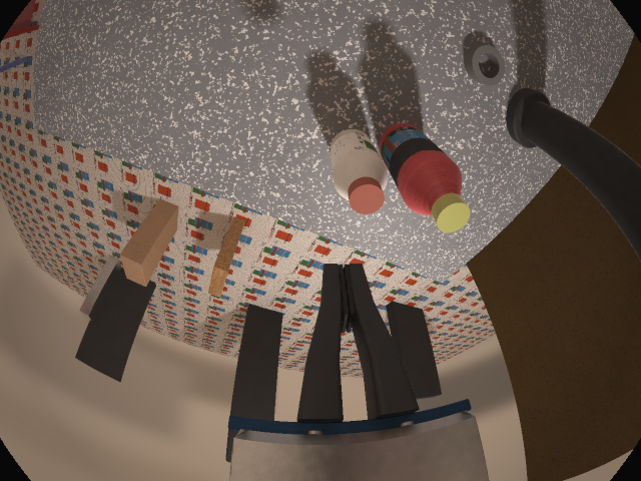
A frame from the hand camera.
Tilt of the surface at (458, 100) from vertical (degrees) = 90
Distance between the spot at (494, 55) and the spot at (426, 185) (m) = 0.203
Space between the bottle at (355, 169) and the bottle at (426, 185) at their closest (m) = 0.008
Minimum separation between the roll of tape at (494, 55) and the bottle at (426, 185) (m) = 0.102
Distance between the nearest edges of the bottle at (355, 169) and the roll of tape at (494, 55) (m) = 0.156
